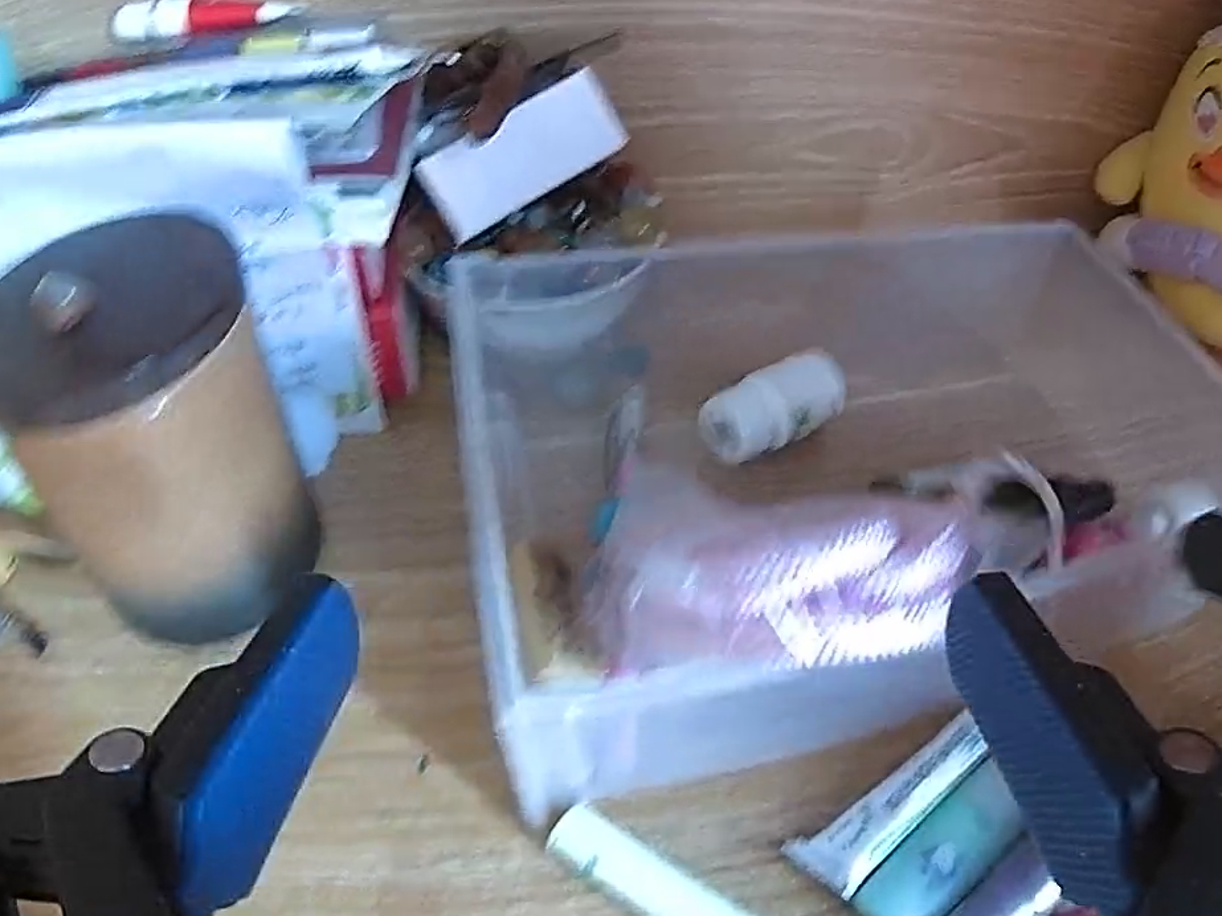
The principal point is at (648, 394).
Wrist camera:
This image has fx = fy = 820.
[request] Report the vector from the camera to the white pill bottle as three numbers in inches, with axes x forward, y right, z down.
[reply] (11.3, 1.6, 0.6)
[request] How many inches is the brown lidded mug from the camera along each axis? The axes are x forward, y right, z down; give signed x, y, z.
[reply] (6.7, -4.8, 0.7)
